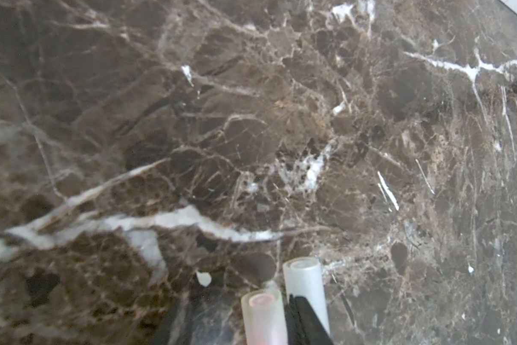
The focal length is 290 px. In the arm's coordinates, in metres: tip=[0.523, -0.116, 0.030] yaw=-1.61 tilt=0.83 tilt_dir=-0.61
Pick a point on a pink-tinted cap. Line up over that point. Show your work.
Pink-tinted cap: pixel (265, 343)
Where the gripper would land: (220, 302)
Error right in the image ≈ 0.014 m
Error up in the image ≈ -0.012 m
Image right, in the arm's axes = (cos(yaw), sin(yaw)) = (cos(-1.61), sin(-1.61)) = (-0.039, -0.999)
Image up, in the arm's axes = (-sin(yaw), cos(yaw)) = (0.999, -0.039)
Move = error right * image right + error up * image up = 0.014 * (-0.039, -0.999) + (-0.012) * (0.999, -0.039) = (-0.013, -0.014) m
New position = tip + move = (0.523, -0.116) + (-0.013, -0.014) = (0.510, -0.130) m
Distance to move = sqrt((-0.013)^2 + (-0.014)^2) = 0.019 m
Lined up to begin with (within 0.02 m)? 0.019 < 0.02, so yes
